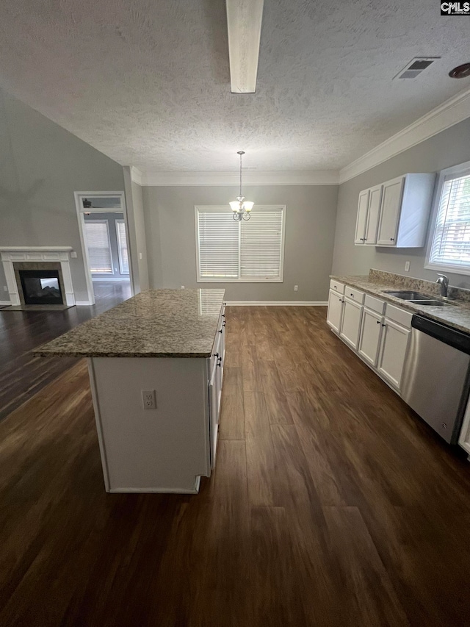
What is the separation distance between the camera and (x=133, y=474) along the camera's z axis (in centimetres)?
160

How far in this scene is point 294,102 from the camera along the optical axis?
8.63 ft

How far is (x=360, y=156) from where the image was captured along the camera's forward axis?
445 cm

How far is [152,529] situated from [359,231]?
4.20 meters

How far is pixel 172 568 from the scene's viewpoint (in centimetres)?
125

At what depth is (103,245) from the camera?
9898 mm

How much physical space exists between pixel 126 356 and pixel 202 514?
3.25ft

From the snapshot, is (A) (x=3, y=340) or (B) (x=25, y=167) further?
(B) (x=25, y=167)

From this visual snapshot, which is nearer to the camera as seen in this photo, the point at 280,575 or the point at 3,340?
the point at 280,575

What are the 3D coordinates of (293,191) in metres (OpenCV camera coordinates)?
(1.23, -2.56, 5.62)

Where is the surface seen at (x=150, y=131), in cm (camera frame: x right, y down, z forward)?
(-106, -228, 336)

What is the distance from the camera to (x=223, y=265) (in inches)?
238

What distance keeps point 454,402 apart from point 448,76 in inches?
102

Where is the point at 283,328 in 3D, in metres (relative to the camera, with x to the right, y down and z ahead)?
(0.84, 0.26, 4.65)

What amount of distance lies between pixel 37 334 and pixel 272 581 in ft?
15.3

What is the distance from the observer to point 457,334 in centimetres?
185

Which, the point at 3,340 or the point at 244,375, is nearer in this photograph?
the point at 244,375

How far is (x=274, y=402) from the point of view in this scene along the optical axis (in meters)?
2.53

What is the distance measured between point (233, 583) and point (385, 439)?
4.82ft

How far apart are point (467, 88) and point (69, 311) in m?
6.95

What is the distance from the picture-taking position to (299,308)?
594cm

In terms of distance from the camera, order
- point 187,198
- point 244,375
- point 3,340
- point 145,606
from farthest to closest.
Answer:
1. point 187,198
2. point 3,340
3. point 244,375
4. point 145,606

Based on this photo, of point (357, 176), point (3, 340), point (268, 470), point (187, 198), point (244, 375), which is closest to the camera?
point (268, 470)
